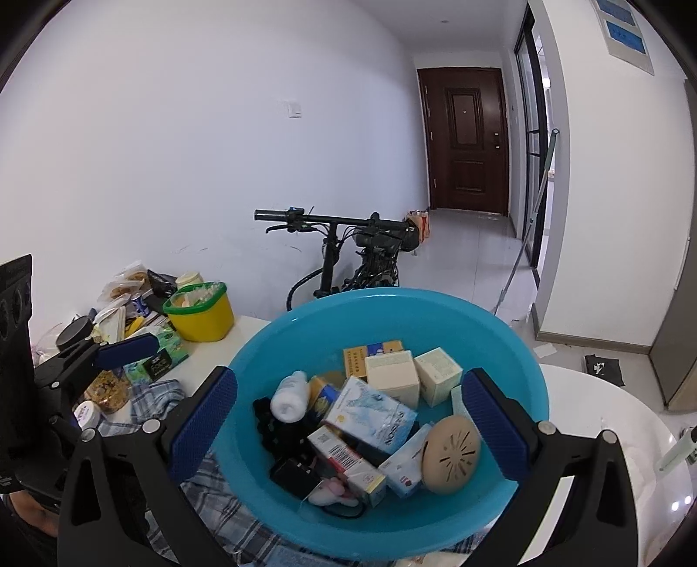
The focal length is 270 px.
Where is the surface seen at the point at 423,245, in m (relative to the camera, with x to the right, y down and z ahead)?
(0.810, -0.491, 2.765)

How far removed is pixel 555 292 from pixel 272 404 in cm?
147.8

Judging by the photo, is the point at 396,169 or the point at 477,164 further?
the point at 477,164

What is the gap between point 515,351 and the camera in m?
0.251

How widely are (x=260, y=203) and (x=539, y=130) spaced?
213.1 cm

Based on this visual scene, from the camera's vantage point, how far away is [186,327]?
0.460 m

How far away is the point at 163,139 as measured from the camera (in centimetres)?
57.1

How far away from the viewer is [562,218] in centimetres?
98.5

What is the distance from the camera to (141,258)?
605 mm

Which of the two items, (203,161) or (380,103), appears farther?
(380,103)

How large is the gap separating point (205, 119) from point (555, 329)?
6.437 feet

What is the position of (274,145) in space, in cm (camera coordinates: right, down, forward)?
(-31.9, -63.4, 100.8)

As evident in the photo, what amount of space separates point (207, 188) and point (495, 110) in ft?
12.327

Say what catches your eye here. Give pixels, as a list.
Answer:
- white table [581, 400]

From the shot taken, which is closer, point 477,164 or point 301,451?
point 301,451

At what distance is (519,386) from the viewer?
8.80 inches

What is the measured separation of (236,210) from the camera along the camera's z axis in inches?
35.91

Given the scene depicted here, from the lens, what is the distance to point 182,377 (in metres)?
0.403
